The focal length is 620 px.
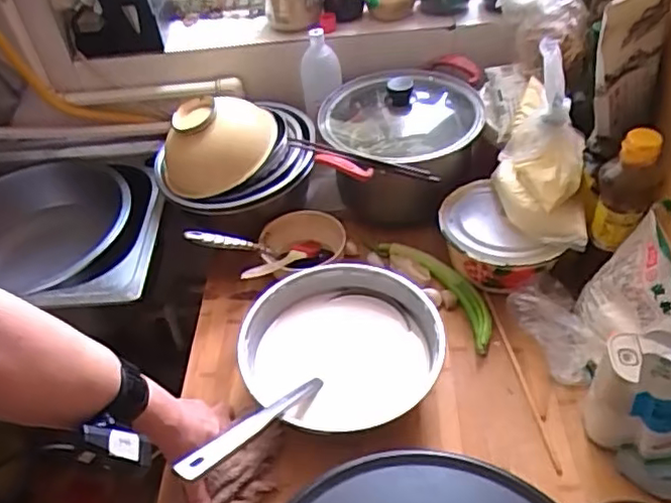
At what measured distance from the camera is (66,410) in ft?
1.560

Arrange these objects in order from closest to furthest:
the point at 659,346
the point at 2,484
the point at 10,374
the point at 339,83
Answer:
the point at 10,374 → the point at 659,346 → the point at 339,83 → the point at 2,484

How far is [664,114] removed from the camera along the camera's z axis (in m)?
0.719

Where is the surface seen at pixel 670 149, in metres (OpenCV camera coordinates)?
(0.349, -0.107, 0.667)

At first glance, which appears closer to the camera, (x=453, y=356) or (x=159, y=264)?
(x=453, y=356)

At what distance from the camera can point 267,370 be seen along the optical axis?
2.306 ft

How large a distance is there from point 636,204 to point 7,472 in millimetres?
1294

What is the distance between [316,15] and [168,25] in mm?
250

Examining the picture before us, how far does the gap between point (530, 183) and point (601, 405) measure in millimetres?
282

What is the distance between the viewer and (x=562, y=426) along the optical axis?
689 millimetres

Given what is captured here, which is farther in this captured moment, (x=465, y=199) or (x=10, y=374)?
(x=465, y=199)

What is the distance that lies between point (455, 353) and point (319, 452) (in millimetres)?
209

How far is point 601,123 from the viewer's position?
2.263 ft

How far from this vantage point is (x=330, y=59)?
0.918 meters

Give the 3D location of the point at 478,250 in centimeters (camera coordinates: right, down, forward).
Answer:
(17.7, -0.1, 77.8)

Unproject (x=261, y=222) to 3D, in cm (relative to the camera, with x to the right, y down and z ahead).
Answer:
(-10.7, -4.2, 88.6)

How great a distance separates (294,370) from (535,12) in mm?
572

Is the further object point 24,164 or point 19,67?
point 24,164

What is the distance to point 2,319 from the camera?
0.420 m

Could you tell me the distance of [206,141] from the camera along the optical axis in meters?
0.849

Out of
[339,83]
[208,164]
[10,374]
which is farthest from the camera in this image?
[339,83]

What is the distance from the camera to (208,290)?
871 mm

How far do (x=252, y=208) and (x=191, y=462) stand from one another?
430mm
